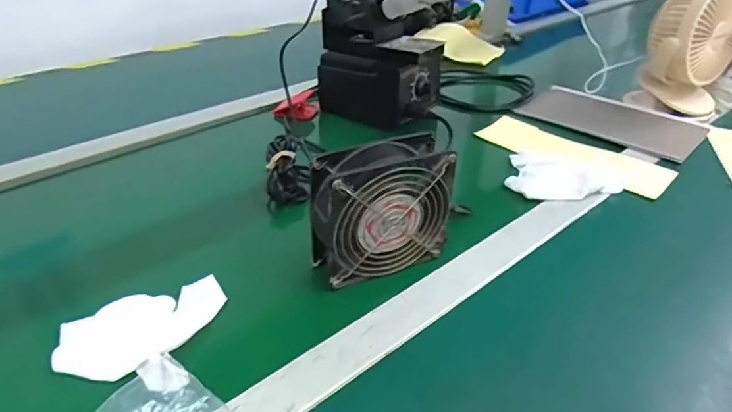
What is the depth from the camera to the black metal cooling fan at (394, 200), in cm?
46.4
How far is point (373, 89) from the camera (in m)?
0.695
